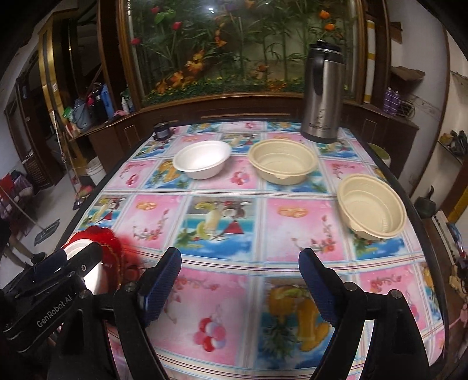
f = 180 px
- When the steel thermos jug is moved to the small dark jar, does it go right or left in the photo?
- left
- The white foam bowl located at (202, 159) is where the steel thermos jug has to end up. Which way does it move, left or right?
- left
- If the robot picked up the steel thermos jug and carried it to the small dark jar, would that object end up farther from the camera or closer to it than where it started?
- farther
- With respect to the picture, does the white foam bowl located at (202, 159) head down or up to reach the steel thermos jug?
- up
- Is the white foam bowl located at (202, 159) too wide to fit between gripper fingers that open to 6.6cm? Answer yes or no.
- yes
